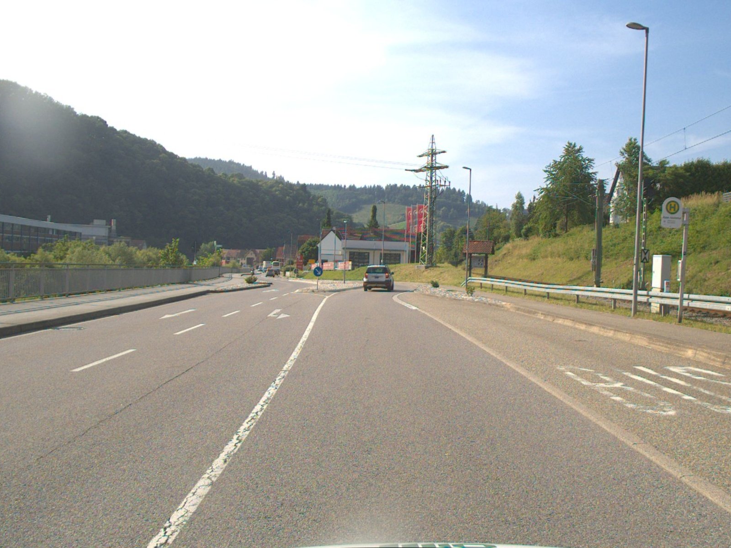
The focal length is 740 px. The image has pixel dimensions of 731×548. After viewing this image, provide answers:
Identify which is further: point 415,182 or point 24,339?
point 415,182

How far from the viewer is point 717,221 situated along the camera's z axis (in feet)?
158

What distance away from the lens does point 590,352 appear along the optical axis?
42.3 ft

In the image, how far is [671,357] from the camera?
12.3 m

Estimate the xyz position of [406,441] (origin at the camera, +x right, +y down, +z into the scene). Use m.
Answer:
(0.36, 1.41, 6.50)

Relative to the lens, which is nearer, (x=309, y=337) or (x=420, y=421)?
(x=420, y=421)

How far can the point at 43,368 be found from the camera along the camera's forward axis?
1108cm

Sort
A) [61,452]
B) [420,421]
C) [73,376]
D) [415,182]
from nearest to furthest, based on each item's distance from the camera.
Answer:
[61,452] < [420,421] < [73,376] < [415,182]

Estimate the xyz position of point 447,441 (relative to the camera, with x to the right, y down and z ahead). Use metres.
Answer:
(0.72, 1.41, 6.49)

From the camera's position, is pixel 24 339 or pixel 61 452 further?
pixel 24 339

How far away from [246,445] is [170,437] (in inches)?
30.8

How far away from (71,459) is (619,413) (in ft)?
17.2

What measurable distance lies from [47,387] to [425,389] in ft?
15.4

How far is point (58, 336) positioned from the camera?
15.9 metres

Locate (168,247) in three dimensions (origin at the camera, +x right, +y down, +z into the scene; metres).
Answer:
(-14.21, -1.85, 53.92)

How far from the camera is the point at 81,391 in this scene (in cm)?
907

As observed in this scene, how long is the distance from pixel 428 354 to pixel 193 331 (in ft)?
21.2

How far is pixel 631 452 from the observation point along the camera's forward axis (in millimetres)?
6104

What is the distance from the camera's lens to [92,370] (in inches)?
428

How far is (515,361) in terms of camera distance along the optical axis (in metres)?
11.6

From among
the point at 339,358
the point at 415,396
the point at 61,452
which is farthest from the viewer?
the point at 339,358

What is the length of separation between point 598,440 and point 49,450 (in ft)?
15.4

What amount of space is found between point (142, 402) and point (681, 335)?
10.2 metres
